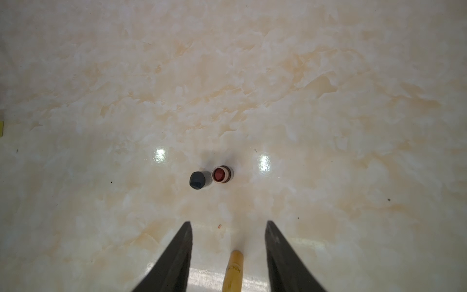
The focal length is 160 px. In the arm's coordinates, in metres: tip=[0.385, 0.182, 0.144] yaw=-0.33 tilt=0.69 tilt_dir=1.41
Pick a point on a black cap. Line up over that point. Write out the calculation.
Black cap: pixel (197, 178)
Spot straight below the gripper: (242, 201)
Error right in the image ~ -0.051 m
Error up in the image ~ 0.028 m
Image right, in the arm's axes = (cos(yaw), sin(yaw)) = (cos(-0.33), sin(-0.33)) = (0.946, -0.324)
Image up, in the arm's axes = (-sin(yaw), cos(yaw)) = (0.324, 0.946)
Move = error right * image right + error up * image up = -0.051 * (0.946, -0.324) + 0.028 * (0.324, 0.946) = (-0.039, 0.043) m
Target = tip + move = (0.385, 0.182) + (-0.039, 0.043) = (0.346, 0.225) m
Length of the move = sqrt((-0.039)**2 + 0.043**2) = 0.058 m
Lined up already (within 0.02 m)? 0.058 >= 0.02, so no
